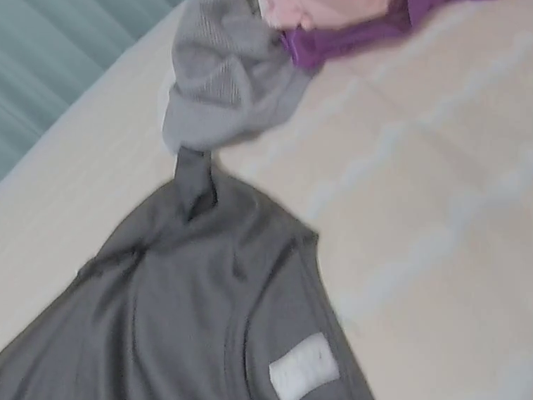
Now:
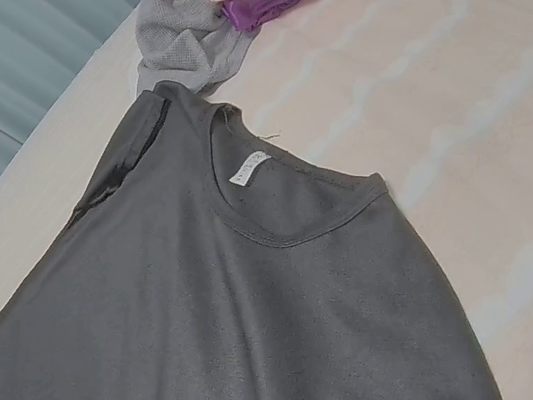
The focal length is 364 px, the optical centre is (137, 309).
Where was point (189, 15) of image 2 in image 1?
[239, 39]
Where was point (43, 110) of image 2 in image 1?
[64, 104]
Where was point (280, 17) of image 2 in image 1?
[349, 58]
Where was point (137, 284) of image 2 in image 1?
[134, 385]
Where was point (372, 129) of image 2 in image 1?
[468, 273]
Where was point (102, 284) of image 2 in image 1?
[94, 363]
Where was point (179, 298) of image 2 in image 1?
out of view
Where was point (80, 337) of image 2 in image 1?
out of view
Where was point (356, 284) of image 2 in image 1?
out of view
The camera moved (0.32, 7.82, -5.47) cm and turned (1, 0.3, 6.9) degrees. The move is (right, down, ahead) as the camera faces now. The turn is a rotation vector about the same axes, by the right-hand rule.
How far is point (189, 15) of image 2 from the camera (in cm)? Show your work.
Same point in image 1: (239, 39)
Lens distortion: too large to triangulate
Depth ≈ 33.4 cm
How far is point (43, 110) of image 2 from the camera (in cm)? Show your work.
Same point in image 1: (64, 104)
Lens distortion: too large to triangulate
Depth ≈ 149.0 cm
